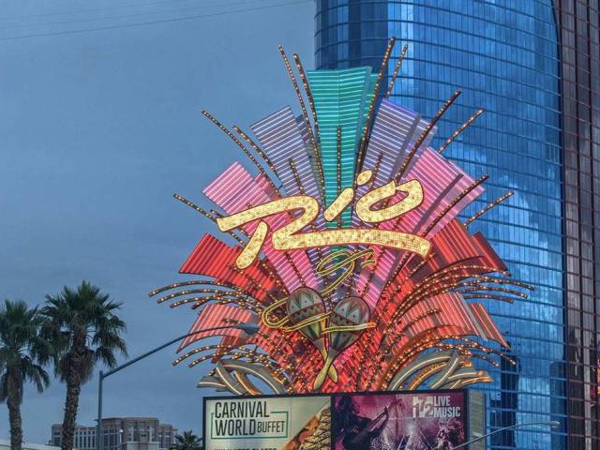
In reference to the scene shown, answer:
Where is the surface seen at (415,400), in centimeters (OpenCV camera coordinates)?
(441, 669, 5853)

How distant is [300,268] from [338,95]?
24.5 feet

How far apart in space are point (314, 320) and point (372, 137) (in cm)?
781

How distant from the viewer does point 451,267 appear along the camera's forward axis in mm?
60316

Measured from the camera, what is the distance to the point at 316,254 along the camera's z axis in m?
62.6

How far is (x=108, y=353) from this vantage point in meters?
65.6

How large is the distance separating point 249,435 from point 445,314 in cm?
911

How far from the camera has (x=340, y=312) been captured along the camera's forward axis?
2357 inches

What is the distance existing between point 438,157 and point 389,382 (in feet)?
29.8

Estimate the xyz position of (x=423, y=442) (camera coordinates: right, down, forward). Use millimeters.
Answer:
(4641, 8206, 57878)

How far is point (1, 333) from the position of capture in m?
65.1

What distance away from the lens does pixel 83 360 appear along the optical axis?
64.9 m

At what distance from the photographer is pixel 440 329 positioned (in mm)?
60722

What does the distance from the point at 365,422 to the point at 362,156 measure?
1070cm

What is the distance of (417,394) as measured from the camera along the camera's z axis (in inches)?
2302

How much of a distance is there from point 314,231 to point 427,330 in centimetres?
601

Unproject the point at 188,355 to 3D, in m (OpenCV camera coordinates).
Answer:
(-4.63, 5.46, 64.12)

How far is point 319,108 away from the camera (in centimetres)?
6331
